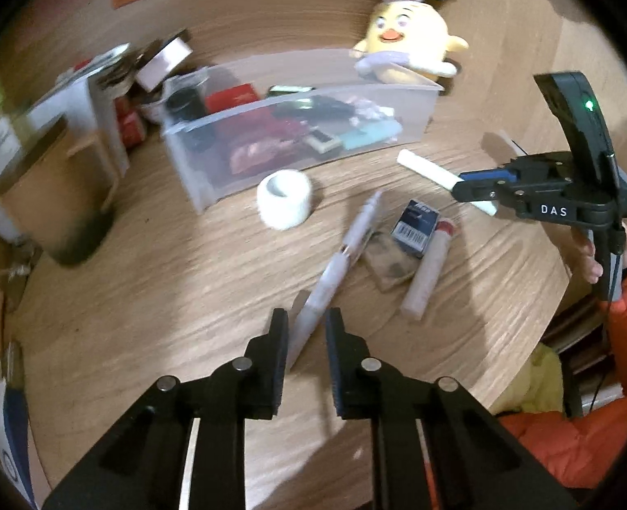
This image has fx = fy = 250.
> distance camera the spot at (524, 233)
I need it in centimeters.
18.4 cm
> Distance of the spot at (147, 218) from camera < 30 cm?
yes
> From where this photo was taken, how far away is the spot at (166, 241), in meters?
0.171 m
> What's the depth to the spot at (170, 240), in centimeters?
17.2 cm
